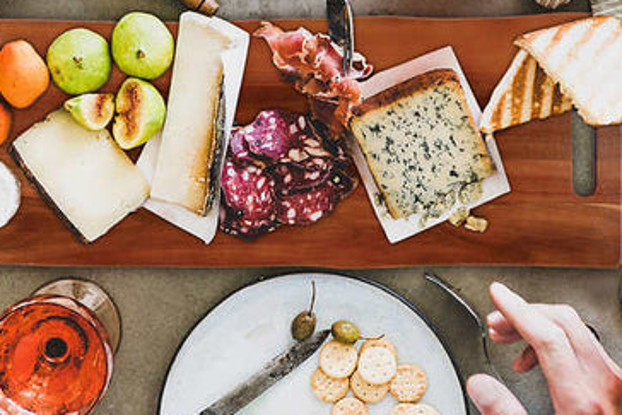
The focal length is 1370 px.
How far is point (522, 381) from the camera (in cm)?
113.8
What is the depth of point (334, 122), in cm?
108.2
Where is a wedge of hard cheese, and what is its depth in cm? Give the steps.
Position in the image: (193, 118)
Opposite edges: (185, 207), (204, 16)
Size in the image = sqrt((204 - 185)^2 + (207 - 16)^2) = 192 px
Real size: about 15.3 cm
Depth = focal length * real size / size in the image = 1370 * 15.3 / 192 = 109.2 cm
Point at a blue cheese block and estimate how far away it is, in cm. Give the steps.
Position in the image: (421, 144)
Opposite edges: (414, 77), (431, 214)
Size in the image = sqrt((431 - 414)^2 + (214 - 77)^2) = 138 px
Real size: about 11.0 cm
Depth = focal length * real size / size in the image = 1370 * 11.0 / 138 = 109.2 cm
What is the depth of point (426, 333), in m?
1.103
